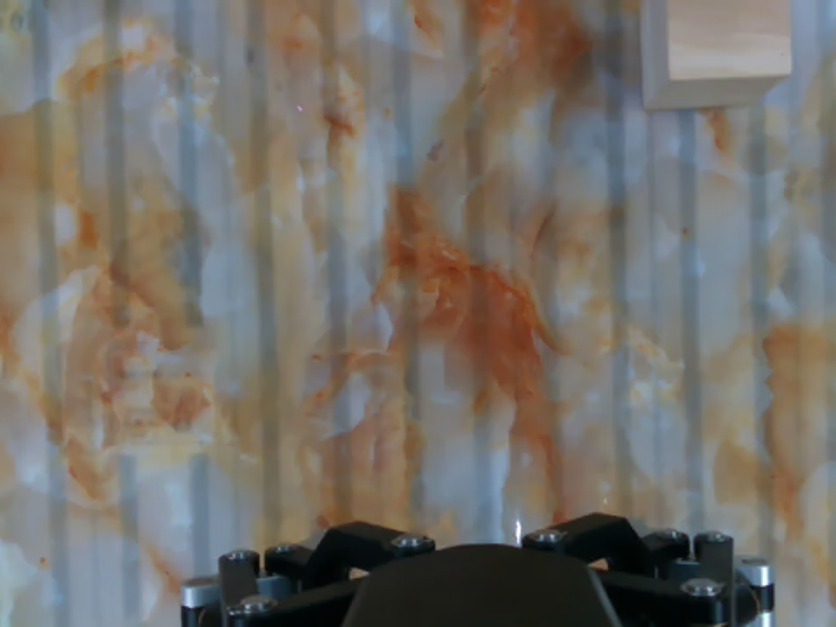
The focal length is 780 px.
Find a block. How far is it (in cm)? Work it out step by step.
Location: (714, 42)
Edge pixels: (643, 54), (789, 54)
Span in pixels = 789 − 643 = 146 px
True span ≈ 7.4 cm
Depth = focal length × true span ÷ span in pixels = 780 × 7.4 ÷ 146 = 39.5 cm
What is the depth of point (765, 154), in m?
0.447
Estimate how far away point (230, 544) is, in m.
0.445
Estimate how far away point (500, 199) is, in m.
0.446
